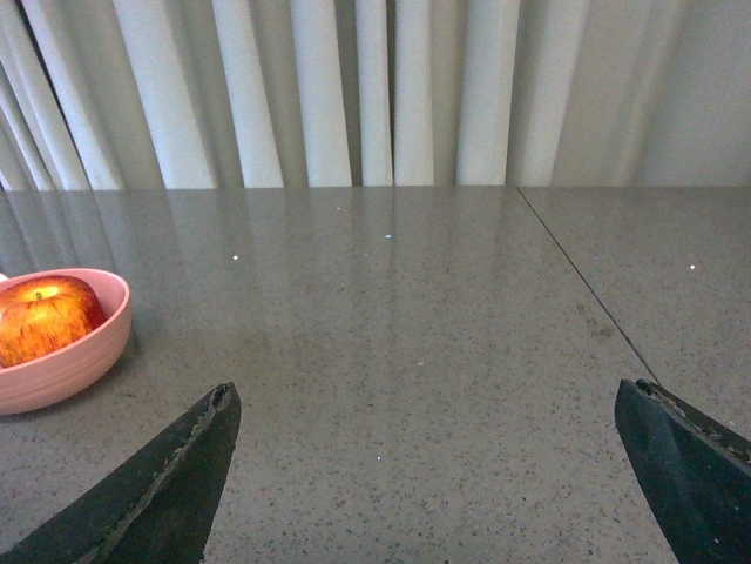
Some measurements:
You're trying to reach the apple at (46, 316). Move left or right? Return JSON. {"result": "left"}
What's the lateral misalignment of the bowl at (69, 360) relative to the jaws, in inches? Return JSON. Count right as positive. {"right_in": -8.1}
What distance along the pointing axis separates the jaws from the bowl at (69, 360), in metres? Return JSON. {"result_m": 0.157}
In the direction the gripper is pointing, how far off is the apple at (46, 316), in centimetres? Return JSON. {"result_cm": 19.3}
